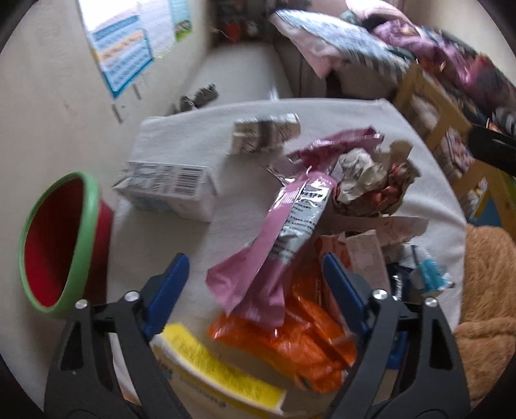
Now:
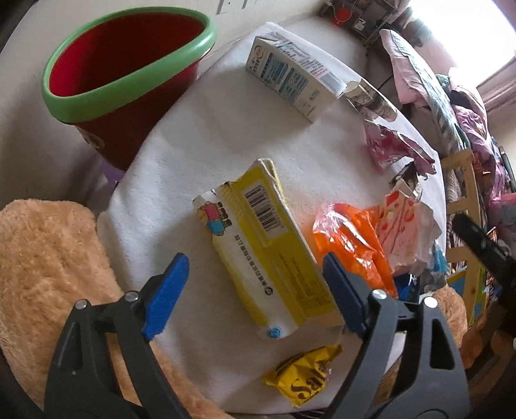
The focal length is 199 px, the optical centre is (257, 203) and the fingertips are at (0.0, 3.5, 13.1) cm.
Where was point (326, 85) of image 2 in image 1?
[182, 194]
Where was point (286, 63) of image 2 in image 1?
[143, 196]
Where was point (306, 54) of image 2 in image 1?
[156, 168]
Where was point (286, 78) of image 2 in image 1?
[156, 205]
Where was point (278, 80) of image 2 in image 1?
[155, 208]
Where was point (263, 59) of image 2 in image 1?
[133, 199]
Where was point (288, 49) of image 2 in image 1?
[136, 179]
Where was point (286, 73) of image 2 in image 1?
[152, 202]
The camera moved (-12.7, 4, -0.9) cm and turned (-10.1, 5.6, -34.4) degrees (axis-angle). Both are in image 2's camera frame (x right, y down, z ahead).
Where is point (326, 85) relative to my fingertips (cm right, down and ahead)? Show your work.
Match in image 1: (182, 194)
Lens distortion: too large to triangulate
Estimated depth: about 16.3 cm
Right of the camera: about 6.8 cm
Down from the camera: about -11.7 cm
From the fingertips = (right, down, depth) - fingertips = (6.8, -11.7, 16.3) - (0.0, 3.5, 13.1) = (6.8, -15.2, 3.2) cm
Between the fingers? no
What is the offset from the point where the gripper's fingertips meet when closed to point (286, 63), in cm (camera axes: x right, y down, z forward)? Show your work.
Match in image 1: (143, 196)
Lens distortion: too large to triangulate
Estimated depth: about 16.5 cm
Right of the camera: about 3.0 cm
Down from the camera: about -14.4 cm
From the fingertips = (right, down, depth) - fingertips = (3.0, -14.4, 16.5) - (0.0, 3.5, 13.1) = (3.0, -17.9, 3.4) cm
Between the fingers? no
